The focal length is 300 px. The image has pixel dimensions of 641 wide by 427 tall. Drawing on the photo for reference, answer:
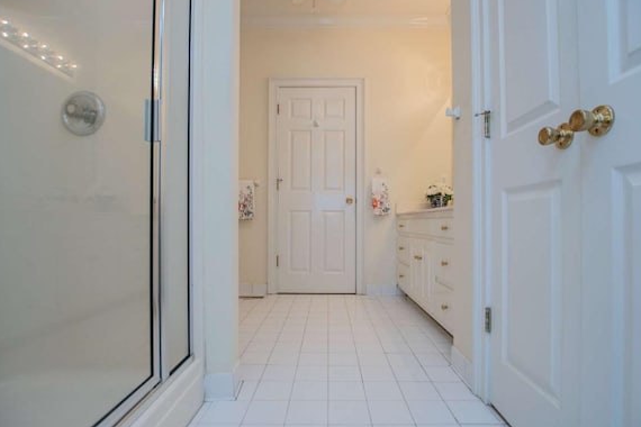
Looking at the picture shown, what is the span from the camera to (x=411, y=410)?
111 cm

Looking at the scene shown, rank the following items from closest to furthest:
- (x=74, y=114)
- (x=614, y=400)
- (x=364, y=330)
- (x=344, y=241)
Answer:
(x=614, y=400) → (x=74, y=114) → (x=364, y=330) → (x=344, y=241)

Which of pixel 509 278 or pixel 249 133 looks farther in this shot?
pixel 249 133

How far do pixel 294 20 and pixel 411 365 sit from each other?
322 centimetres

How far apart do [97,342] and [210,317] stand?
41 cm

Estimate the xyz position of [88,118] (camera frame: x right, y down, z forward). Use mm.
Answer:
(-983, -401, 1255)

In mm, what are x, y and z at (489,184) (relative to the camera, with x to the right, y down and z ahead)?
(657, -111, 1154)

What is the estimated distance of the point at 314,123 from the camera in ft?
10.0

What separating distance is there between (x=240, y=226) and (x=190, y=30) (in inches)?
78.7

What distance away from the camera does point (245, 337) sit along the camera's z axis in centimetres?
187

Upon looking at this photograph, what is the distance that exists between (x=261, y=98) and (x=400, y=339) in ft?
8.46

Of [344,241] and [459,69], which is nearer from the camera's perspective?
[459,69]

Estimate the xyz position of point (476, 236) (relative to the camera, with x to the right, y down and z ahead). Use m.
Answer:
(0.62, 0.09, 1.18)

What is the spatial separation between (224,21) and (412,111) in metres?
2.25

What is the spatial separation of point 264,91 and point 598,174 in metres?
2.93

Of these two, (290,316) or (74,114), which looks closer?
(74,114)

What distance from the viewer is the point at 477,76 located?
4.04 feet

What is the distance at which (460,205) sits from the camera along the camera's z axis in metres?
1.37

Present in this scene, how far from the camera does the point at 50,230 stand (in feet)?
3.55

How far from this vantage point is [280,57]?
3071 millimetres

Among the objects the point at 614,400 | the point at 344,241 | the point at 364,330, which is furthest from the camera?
the point at 344,241

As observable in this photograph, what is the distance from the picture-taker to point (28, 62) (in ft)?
3.69

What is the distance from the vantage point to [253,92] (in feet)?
10.1
